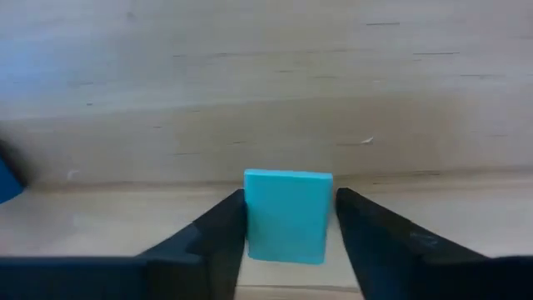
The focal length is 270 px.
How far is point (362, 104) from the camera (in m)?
0.093
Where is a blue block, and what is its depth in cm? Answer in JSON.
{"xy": [287, 195], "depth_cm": 8.9}
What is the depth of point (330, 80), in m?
0.092
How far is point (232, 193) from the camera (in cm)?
10.1
